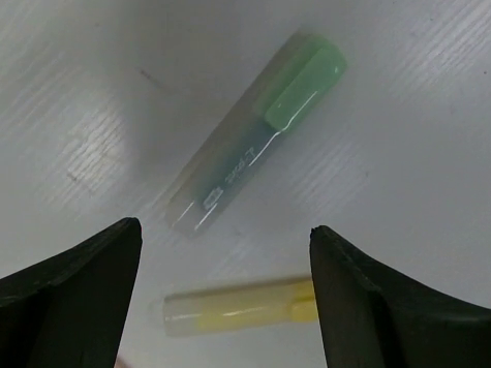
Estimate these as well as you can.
what's the side-to-side gap from the fingers to the yellow marker near (256,305)
No need to be exact. Answer in a sentence.
The TCP must translate sideways to align with the yellow marker near (256,305), by 16 mm right.
35 mm forward along the gripper axis — would that still leave it short of the yellow marker near (256,305)? Return a boolean.
false
